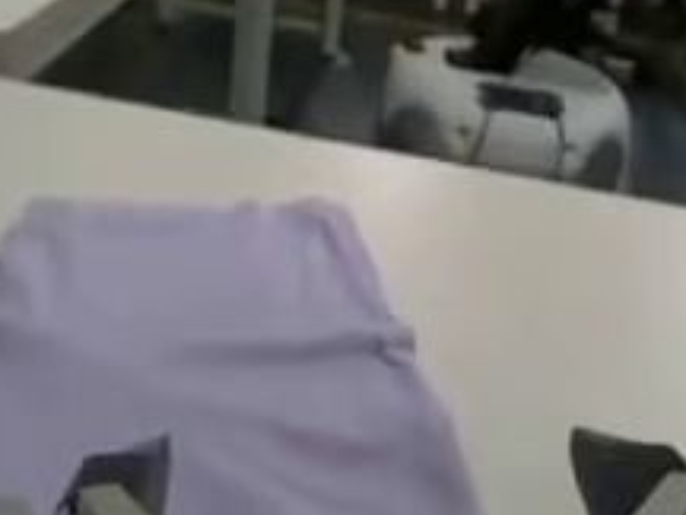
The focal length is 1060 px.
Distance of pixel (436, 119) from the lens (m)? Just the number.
2.25
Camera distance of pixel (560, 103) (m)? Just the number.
2.31
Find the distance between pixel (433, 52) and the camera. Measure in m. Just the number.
2.50
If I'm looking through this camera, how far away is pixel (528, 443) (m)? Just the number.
0.40
